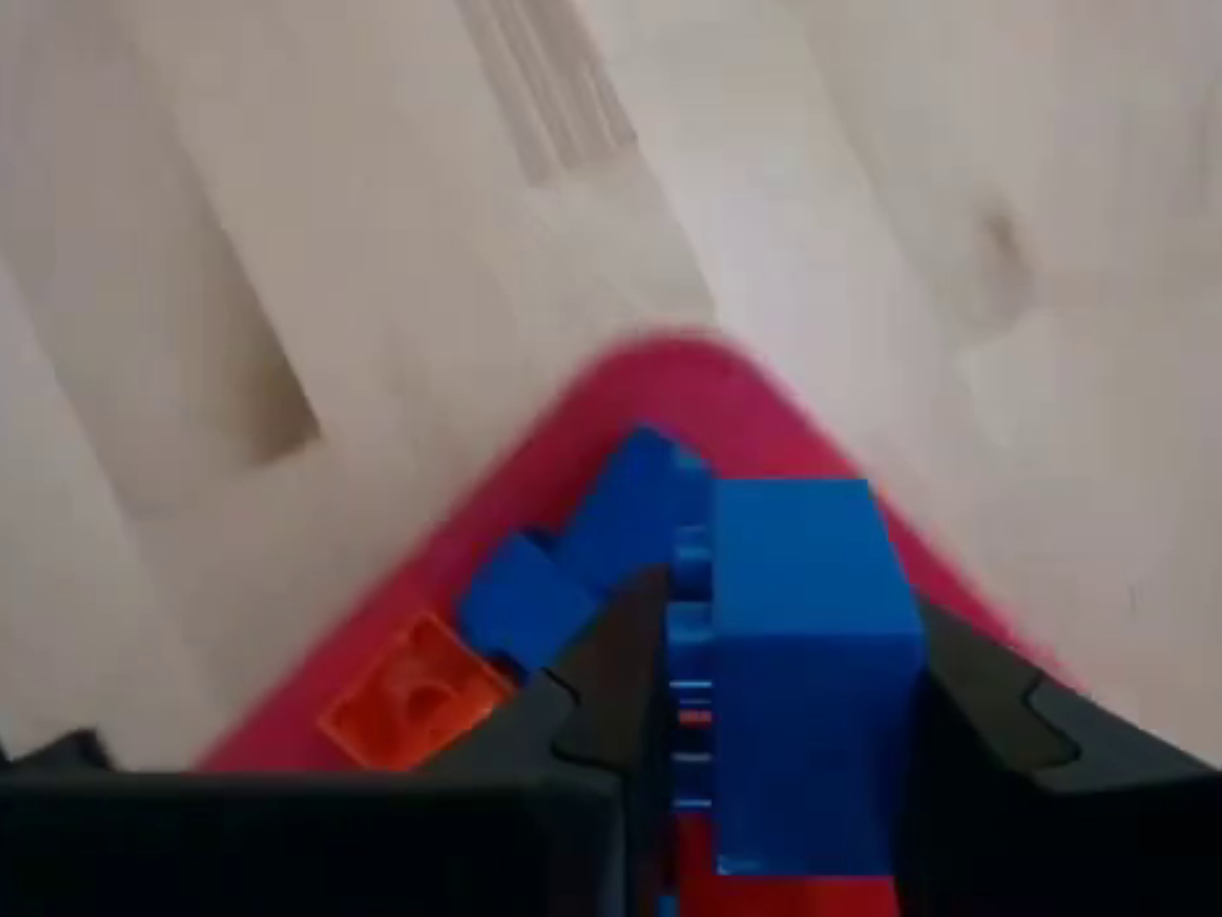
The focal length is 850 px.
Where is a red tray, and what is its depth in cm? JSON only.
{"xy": [676, 384], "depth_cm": 19.6}
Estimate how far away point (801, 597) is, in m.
0.081
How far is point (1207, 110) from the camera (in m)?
0.210
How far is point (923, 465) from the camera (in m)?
0.202
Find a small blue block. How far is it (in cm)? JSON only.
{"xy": [527, 608], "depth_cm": 16.6}
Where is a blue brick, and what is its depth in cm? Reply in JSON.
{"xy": [647, 498], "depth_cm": 17.7}
